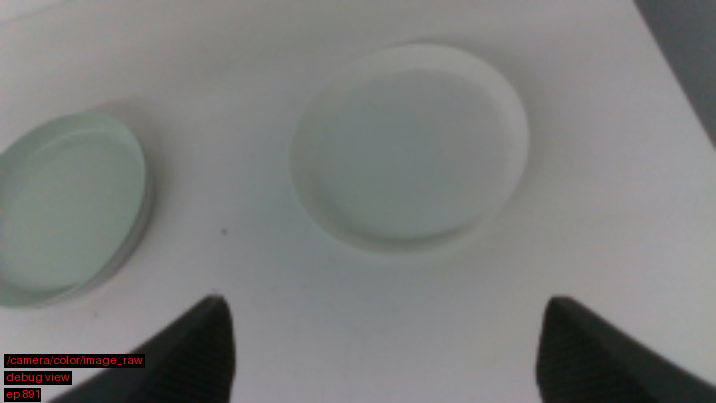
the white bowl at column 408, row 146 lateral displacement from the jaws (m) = 0.03 to the right
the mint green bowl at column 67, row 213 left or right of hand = left
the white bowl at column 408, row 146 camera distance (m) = 0.41
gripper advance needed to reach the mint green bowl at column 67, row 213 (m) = 0.32
